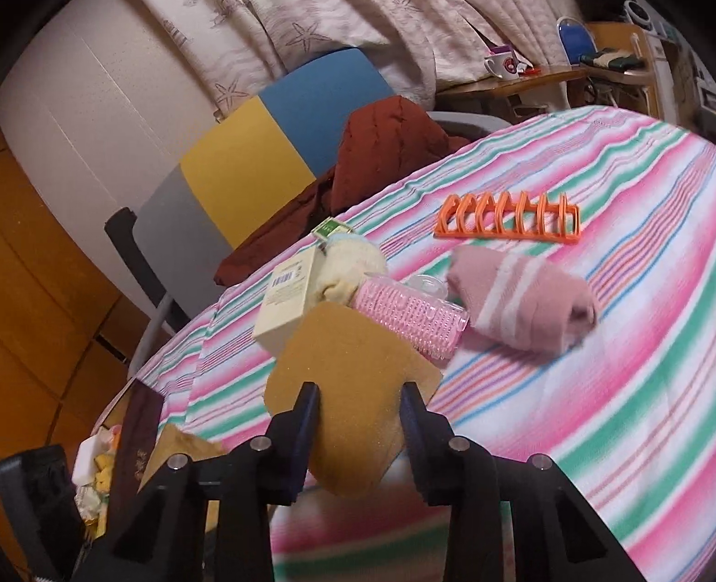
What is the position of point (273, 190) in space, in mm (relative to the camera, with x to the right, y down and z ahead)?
(-272, -331, 856)

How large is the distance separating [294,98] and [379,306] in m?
0.89

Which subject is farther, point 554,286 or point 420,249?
point 420,249

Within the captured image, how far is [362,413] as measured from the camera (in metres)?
0.10

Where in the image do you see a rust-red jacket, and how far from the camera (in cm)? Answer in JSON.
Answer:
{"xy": [382, 145], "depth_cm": 40.1}

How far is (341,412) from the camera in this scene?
10.7 centimetres

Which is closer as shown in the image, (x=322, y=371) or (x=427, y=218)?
(x=322, y=371)

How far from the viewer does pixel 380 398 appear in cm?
10.9

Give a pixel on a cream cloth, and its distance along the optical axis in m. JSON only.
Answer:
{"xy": [350, 264], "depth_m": 0.204}

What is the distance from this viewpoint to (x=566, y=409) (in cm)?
10.1

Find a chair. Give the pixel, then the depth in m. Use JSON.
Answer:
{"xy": [249, 159], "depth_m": 0.809}

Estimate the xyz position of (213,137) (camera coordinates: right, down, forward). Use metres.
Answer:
(-0.497, -0.547, 0.782)

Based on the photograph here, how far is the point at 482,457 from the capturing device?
0.207 ft

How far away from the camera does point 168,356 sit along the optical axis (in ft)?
1.40

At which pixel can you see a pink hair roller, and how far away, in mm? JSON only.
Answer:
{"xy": [410, 315], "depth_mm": 159}

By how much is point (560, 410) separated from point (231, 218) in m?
0.99

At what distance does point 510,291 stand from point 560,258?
3.21 inches

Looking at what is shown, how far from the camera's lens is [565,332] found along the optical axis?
10.7 cm

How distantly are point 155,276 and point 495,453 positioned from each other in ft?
4.41

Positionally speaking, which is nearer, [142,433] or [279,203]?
[142,433]

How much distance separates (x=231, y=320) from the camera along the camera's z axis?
1.182 ft

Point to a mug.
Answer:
(502, 64)

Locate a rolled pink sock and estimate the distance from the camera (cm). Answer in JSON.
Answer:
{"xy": [520, 301], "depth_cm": 12.3}
